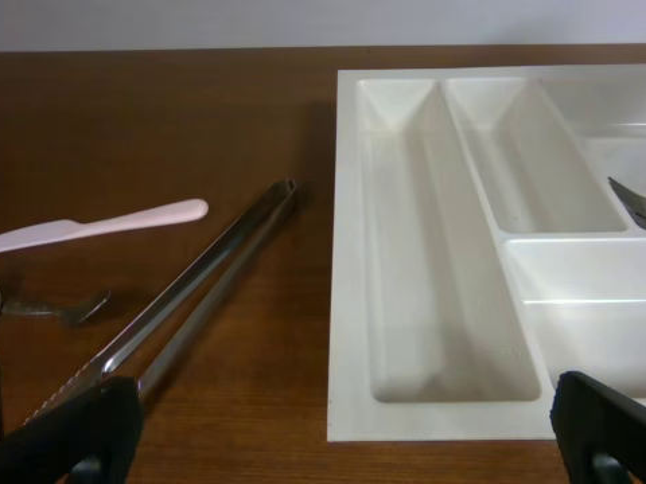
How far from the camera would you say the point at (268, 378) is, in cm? 24.6 cm
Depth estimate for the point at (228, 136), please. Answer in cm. 42.5 cm
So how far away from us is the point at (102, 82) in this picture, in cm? 52.2 cm
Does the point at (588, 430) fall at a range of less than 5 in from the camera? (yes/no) Yes
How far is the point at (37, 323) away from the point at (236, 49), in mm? 425 mm
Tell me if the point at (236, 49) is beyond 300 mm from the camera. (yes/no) Yes
